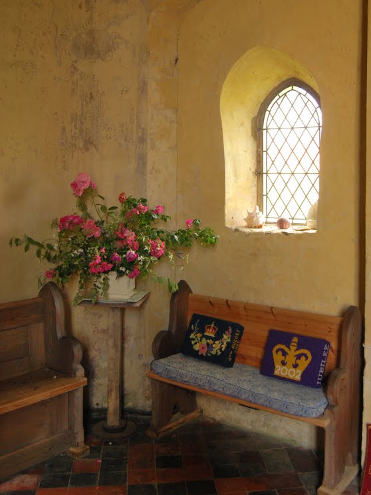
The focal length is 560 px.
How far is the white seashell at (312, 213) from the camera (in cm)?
474.2
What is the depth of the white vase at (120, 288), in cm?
437.1
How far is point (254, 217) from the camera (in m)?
4.859
